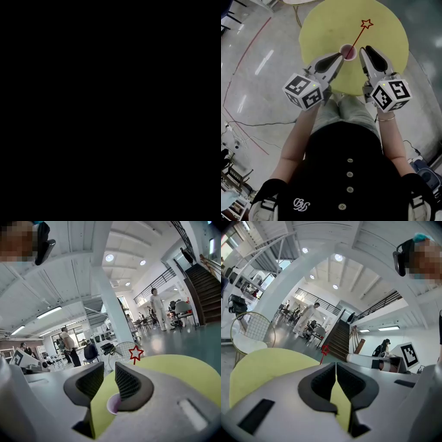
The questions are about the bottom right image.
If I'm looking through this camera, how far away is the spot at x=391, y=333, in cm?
About 249.1 cm.

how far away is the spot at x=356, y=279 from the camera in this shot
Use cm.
It's 471.9 cm away.

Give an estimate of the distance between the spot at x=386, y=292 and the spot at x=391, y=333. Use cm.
Roughly 404.9 cm.

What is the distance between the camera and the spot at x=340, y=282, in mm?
5906 mm from the camera.

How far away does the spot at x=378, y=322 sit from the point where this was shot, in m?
Estimated at 2.919 m.

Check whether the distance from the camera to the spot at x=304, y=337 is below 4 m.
yes

